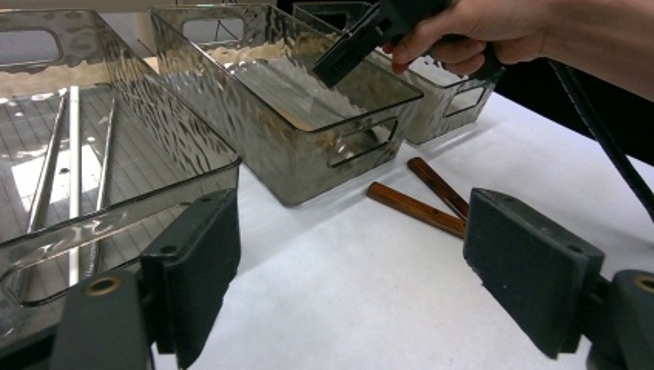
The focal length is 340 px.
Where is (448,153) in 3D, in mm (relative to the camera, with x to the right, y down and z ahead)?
(144, -37, 390)

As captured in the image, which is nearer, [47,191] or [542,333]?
[542,333]

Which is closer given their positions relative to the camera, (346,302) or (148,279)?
(148,279)

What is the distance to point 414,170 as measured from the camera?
34.4 centimetres

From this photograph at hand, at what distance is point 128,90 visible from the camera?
12.35 inches

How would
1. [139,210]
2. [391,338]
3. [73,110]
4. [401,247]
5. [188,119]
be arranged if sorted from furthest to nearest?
[73,110] > [401,247] > [188,119] > [391,338] > [139,210]

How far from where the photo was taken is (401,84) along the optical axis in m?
0.324

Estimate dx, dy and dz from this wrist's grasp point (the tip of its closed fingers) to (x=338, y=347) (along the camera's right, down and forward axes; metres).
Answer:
(-0.003, 0.091, 0.088)

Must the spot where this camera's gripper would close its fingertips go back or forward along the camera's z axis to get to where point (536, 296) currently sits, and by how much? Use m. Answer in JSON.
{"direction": "back", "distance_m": 0.039}

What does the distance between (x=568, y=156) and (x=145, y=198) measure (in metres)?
0.507

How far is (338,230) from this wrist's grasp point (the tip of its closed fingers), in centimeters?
16.1

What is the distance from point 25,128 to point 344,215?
28.3 cm

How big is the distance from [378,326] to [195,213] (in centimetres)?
17.0

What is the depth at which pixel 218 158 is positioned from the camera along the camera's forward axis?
21.8 centimetres

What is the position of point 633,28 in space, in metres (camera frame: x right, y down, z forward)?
(0.209, -0.106, 0.226)

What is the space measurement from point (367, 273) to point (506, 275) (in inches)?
6.58

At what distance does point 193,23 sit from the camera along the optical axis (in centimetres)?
38.8

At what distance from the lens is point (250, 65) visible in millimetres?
461

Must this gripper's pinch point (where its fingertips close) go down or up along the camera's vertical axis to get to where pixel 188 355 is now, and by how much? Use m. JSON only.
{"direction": "down", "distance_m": 0.029}

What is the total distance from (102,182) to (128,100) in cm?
10.9

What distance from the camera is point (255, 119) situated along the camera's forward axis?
262 millimetres

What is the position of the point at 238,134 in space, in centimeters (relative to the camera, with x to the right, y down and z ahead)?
(-7.6, -4.3, 29.2)

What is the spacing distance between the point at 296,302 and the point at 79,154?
0.217 meters

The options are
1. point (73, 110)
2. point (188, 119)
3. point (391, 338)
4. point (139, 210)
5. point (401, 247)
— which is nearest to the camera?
point (139, 210)

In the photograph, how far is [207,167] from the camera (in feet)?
0.783

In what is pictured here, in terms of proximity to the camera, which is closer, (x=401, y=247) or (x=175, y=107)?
(x=175, y=107)

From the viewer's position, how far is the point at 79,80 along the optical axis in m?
0.339
